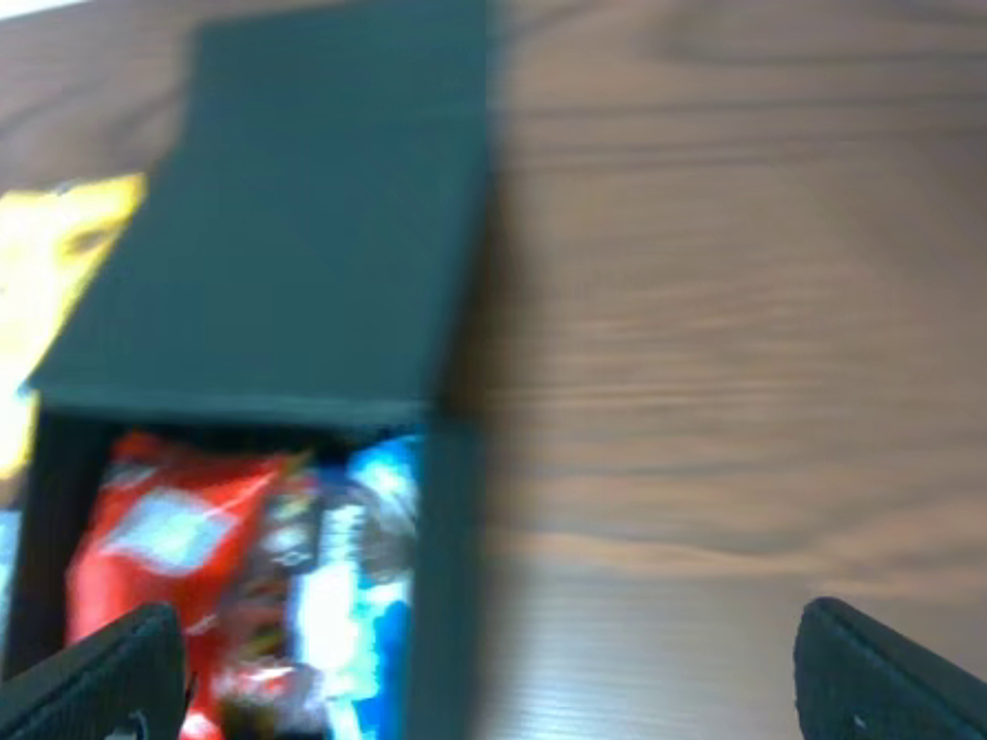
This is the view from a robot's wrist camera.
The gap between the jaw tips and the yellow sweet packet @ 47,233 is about forty-two centimetres.
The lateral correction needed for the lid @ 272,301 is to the left.
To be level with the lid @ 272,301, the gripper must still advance twenty-four centimetres.
